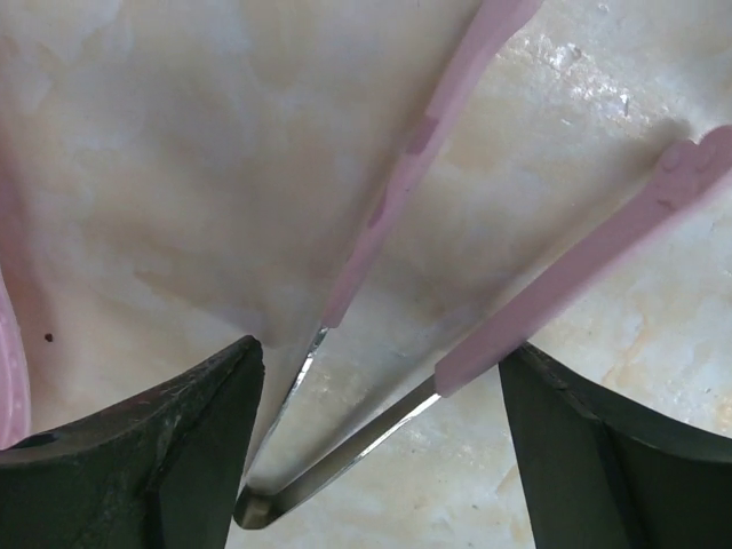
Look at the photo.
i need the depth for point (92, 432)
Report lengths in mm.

approximately 80 mm

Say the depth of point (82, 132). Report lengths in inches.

approximately 5.5 in

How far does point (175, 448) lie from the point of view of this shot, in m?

approximately 0.090 m

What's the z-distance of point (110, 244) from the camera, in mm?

approximately 151 mm

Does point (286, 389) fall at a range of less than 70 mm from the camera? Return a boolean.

false

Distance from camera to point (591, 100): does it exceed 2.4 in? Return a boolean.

true

